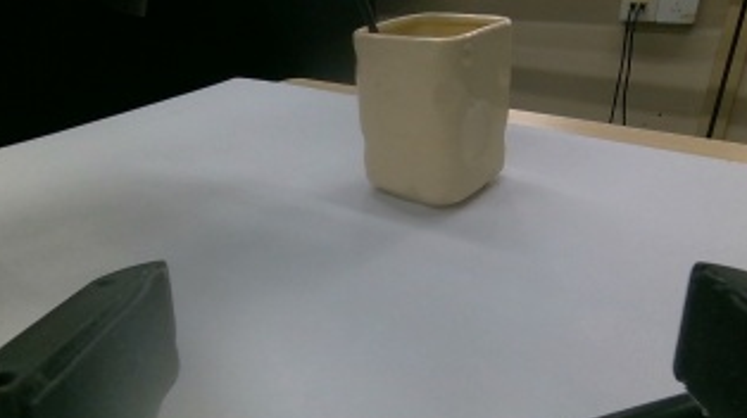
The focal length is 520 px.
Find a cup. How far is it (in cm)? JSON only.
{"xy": [436, 55], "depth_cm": 28.6}
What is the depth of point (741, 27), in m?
1.201
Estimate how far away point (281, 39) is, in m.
1.235
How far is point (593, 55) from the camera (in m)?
1.405
